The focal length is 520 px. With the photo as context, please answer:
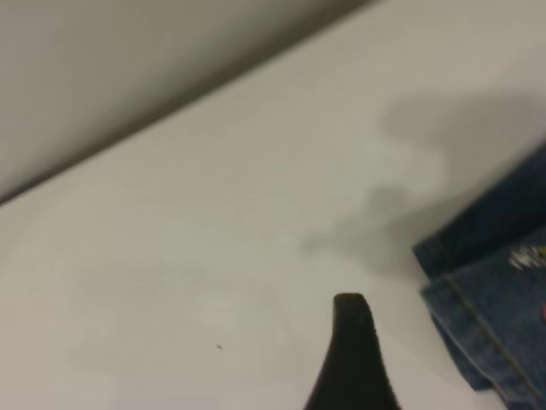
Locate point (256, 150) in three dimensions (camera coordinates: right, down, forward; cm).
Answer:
(-1.4, -3.9, 33.7)

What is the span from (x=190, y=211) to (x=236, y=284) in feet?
0.191

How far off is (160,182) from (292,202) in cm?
9.6

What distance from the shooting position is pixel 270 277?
329mm

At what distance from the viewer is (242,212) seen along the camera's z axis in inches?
13.31

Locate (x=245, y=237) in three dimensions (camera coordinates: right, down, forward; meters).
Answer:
(-0.022, 0.018, 0.336)

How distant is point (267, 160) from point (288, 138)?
0.76 inches

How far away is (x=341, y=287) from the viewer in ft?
1.032

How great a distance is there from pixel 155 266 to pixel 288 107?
0.457 ft

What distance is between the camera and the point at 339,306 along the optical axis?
0.117 m

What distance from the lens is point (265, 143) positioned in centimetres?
33.6

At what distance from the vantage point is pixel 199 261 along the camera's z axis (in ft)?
1.135

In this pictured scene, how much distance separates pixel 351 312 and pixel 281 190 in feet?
0.723

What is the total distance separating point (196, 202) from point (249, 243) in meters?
0.047

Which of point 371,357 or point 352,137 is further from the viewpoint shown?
point 352,137

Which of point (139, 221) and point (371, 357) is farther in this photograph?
point (139, 221)

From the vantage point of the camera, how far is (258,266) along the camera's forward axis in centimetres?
33.2

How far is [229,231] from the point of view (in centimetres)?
34.0

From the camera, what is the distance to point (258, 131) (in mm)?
337

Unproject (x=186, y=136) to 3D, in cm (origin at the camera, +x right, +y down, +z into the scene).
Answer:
(-6.2, -5.0, 35.4)
